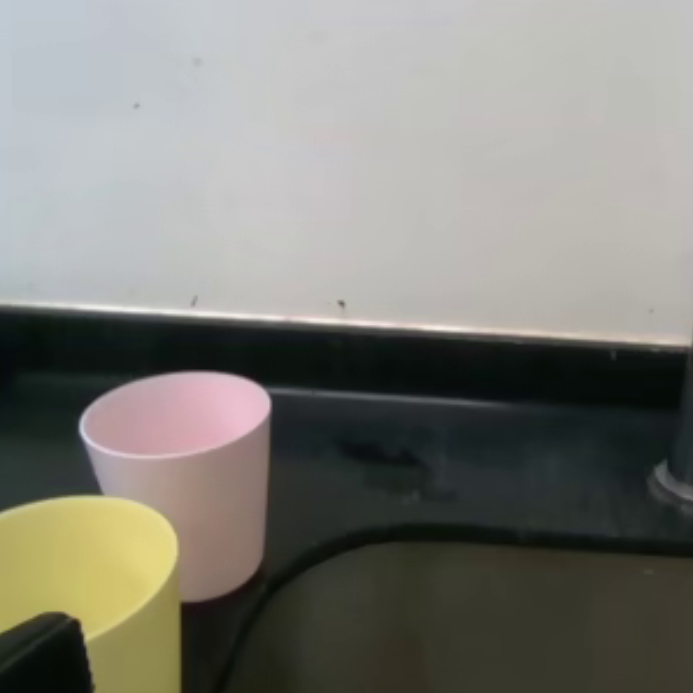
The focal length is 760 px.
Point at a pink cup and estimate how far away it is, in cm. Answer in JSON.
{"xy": [175, 431], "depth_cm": 35.7}
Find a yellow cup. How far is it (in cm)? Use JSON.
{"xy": [73, 556], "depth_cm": 26.8}
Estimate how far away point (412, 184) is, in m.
0.468
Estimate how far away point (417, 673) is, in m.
0.430
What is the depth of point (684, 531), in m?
0.397
